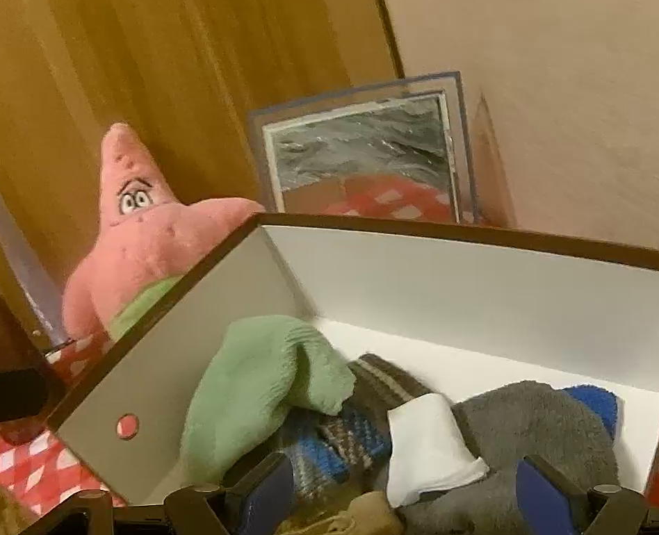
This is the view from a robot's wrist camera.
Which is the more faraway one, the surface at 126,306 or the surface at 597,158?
The surface at 126,306.
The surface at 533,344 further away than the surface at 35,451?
No.
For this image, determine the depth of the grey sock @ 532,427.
~28 cm.
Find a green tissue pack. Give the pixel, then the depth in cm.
There isn't a green tissue pack in this view.
